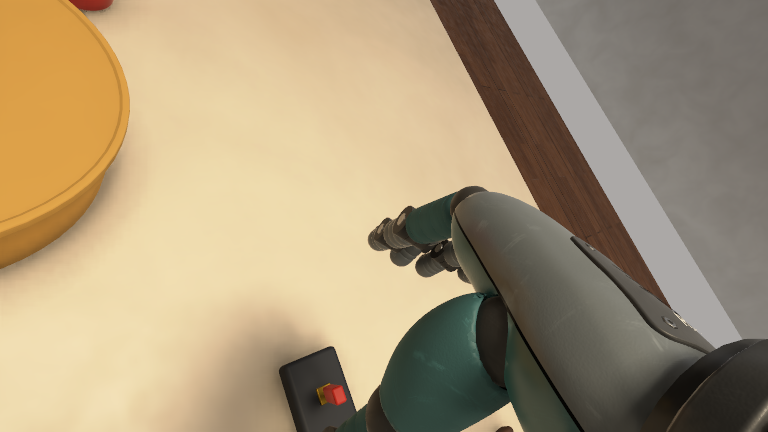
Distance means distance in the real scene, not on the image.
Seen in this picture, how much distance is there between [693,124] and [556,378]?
590.1cm

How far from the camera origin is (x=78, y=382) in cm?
29.4

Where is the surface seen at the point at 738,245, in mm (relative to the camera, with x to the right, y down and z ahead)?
(4034, 336, 4430)

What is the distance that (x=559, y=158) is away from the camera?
3595 millimetres

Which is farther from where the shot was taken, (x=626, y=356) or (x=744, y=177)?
(x=744, y=177)

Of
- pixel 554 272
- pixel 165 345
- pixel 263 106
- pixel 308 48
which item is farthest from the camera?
pixel 308 48

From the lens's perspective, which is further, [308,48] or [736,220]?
[736,220]

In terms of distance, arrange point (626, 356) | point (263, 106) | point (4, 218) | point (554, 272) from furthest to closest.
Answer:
point (263, 106) > point (4, 218) > point (554, 272) > point (626, 356)

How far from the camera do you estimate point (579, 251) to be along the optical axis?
0.101 metres

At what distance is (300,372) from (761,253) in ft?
18.996

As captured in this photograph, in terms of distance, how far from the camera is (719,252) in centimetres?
455.8

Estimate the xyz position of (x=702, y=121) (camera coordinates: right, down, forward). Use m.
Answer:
(3.710, -1.101, 4.536)

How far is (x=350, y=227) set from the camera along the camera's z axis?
51.8cm

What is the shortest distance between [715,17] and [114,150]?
6039 millimetres

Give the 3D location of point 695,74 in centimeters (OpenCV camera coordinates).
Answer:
(362.7, -164.8, 453.3)

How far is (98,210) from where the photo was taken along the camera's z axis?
0.352 meters

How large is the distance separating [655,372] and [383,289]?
44.5 cm

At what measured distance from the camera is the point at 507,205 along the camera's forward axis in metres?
0.121

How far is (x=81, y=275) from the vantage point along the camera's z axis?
0.323m

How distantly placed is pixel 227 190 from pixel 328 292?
0.163 meters

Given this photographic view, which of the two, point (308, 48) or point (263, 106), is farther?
point (308, 48)

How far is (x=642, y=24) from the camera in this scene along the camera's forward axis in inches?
190.82
